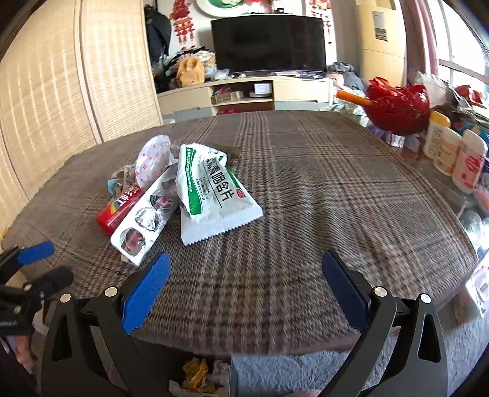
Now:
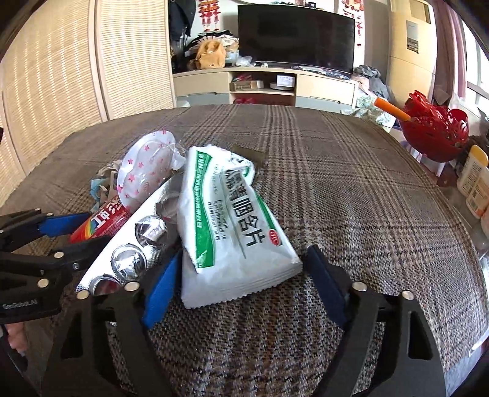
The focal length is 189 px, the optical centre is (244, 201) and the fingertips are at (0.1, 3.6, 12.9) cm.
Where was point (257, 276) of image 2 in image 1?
[230, 218]
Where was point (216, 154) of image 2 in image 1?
[199, 149]
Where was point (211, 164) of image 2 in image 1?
[196, 155]
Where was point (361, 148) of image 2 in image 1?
[322, 134]
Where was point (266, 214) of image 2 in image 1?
[233, 180]
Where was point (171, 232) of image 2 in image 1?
[174, 201]
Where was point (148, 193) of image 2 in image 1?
[155, 178]
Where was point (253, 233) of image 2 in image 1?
[226, 192]
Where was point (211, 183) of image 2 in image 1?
[197, 167]
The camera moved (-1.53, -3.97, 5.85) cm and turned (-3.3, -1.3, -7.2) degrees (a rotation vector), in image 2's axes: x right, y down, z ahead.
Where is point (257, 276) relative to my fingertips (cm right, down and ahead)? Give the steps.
In image 1: (230, 218)
Lens distortion: too large to triangulate
Depth by eye ≈ 9.9 cm
Right of the camera ≈ 0.7 cm
Down from the camera ≈ 4.2 cm
From the fingertips = (right, down, depth) − fingertips = (0.7, 4.2, 9.9) − (0.1, 3.6, 12.9) = (0.6, 0.6, -3.0) cm
Would the fingertips close on that exact spot? maybe
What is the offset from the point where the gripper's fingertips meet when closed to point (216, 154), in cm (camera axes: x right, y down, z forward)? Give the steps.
In image 1: (199, 149)
Lens distortion: too large to triangulate
Depth by eye ≈ 13.4 cm
Right of the camera = (x − centre x) × depth ÷ focal length = (216 − 244) × 13.4 ÷ 189 = -2.0 cm
Down from the camera = (y − centre y) × depth ÷ focal length = (154 − 201) × 13.4 ÷ 189 = -3.3 cm
From the fingertips = (right, down, depth) − fingertips = (-2.0, -3.3, 13.4) − (0.1, 3.6, 12.9) = (-2.1, -6.9, 0.5) cm
Would the fingertips close on that exact spot? no
